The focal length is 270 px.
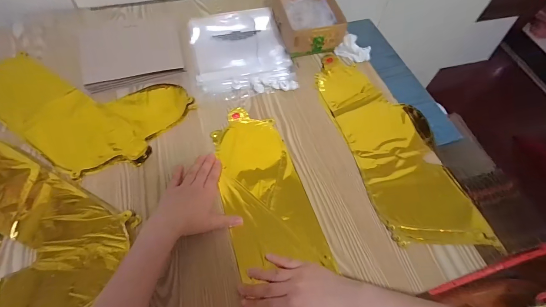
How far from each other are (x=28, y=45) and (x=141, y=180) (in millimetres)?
450

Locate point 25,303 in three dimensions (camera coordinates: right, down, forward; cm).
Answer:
(-32.2, 19.5, 35.2)

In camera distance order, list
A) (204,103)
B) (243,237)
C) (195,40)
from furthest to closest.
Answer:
(195,40), (204,103), (243,237)

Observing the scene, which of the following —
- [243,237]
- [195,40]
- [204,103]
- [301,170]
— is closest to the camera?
[243,237]

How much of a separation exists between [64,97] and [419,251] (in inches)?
27.51

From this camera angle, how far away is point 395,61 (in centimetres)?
66.2

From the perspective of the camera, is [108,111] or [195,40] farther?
[195,40]

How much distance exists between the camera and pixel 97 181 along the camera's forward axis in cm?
45.3

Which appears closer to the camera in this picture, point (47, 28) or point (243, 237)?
point (243, 237)

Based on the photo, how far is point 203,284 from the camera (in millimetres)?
383

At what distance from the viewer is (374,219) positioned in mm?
439

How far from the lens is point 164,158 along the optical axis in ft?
1.572

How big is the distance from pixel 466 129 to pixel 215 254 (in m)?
0.832

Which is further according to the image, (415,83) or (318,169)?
(415,83)

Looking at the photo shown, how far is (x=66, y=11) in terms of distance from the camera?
0.692 meters

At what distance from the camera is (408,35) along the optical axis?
1.394m

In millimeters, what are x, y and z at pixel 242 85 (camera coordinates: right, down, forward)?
(-64, -142, 567)

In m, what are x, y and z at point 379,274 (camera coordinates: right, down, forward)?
(0.157, 0.177, 0.397)

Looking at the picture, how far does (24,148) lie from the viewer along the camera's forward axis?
47.4 cm

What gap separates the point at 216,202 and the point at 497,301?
0.776 m

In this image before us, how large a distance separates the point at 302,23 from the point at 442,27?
3.425 feet

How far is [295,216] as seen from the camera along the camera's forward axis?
0.433m

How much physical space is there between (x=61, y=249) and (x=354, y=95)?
0.572 metres
